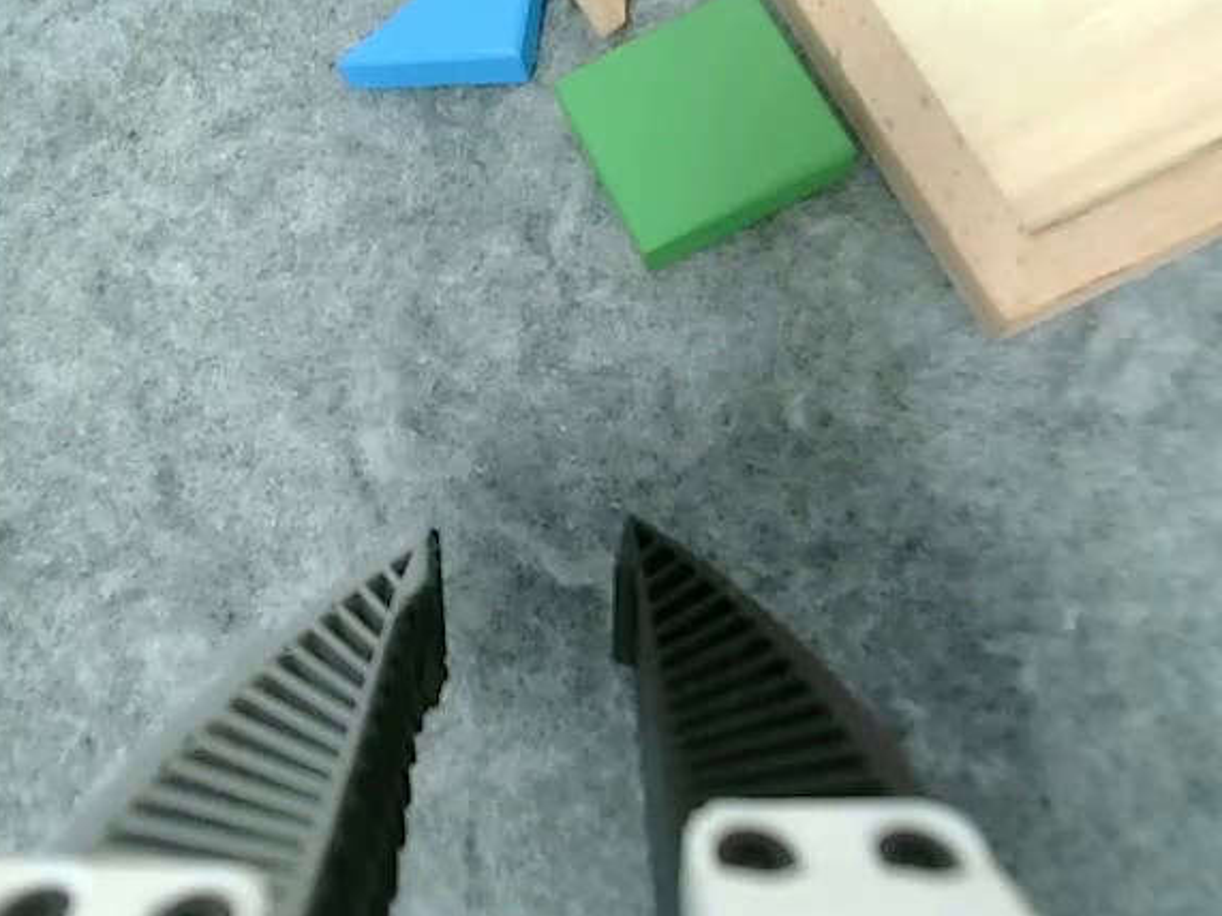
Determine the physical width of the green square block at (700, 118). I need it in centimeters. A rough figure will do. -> Edge to edge, the green square block at (700, 118) spans 3 cm.
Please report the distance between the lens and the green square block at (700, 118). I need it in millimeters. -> The distance between the lens and the green square block at (700, 118) is 146 mm.
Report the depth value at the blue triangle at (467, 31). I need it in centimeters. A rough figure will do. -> From where the picture was taken, the blue triangle at (467, 31) is about 16 cm away.
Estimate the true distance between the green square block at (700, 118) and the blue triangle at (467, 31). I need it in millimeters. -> A straight line from the green square block at (700, 118) to the blue triangle at (467, 31) would be 43 mm long.
